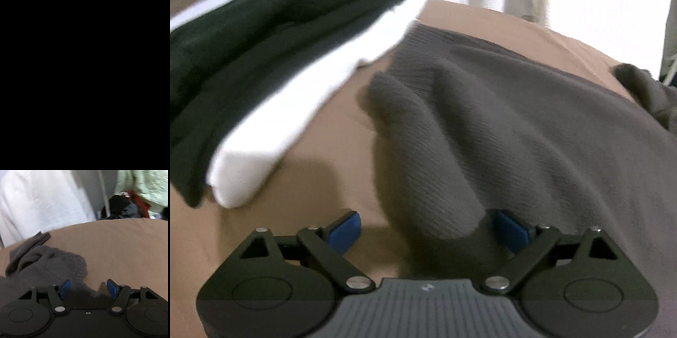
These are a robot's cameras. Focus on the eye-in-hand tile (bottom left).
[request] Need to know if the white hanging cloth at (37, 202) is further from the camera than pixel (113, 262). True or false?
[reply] true
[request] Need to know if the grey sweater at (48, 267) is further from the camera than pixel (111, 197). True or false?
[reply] false
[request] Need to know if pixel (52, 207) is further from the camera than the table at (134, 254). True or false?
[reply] true
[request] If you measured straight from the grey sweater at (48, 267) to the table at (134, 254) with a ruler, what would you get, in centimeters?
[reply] approximately 18.3 centimeters
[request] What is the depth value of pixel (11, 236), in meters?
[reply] approximately 0.657 meters
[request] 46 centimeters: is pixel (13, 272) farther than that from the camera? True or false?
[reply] false
